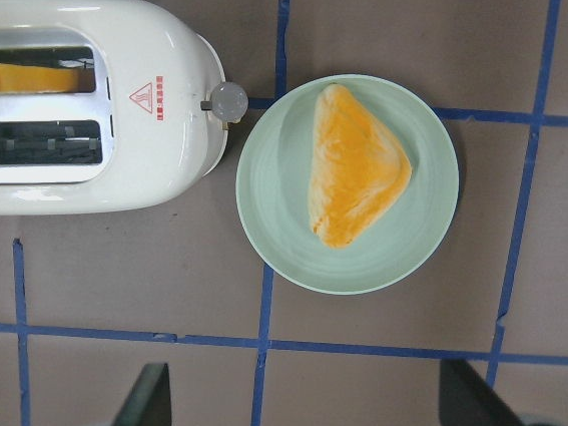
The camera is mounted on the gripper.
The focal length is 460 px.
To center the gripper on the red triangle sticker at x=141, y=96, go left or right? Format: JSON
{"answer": "left"}
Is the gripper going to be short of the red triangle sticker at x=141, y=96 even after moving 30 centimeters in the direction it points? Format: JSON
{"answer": false}
